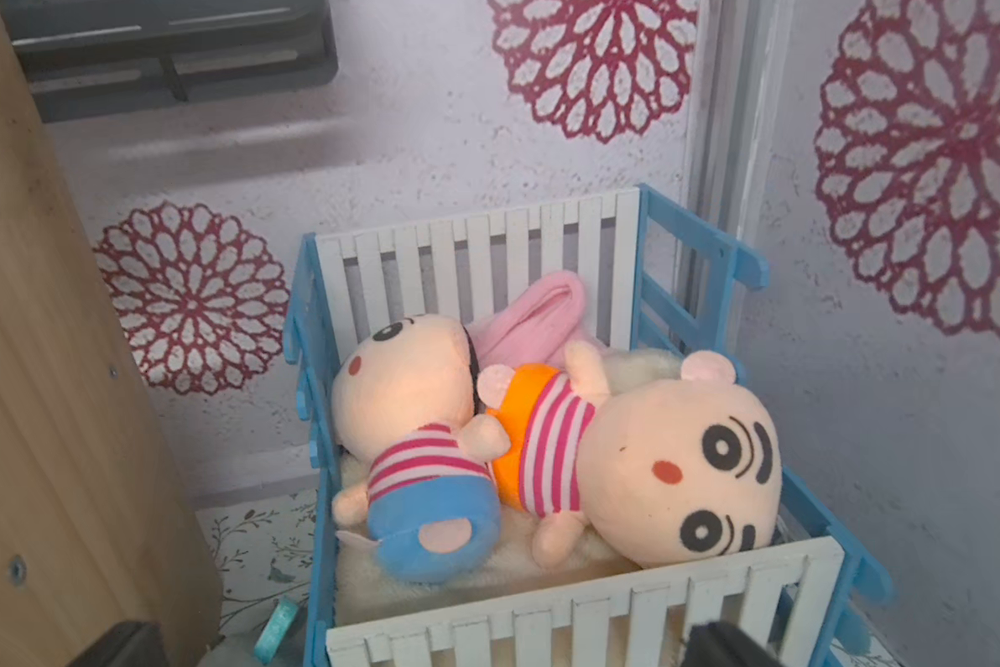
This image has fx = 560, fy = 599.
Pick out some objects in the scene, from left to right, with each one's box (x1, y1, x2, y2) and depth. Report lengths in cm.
- plush doll: [331, 315, 509, 584]; 36.1 cm
- pink cloth: [468, 271, 605, 367]; 45.8 cm
- plush doll: [477, 343, 781, 568]; 29.8 cm

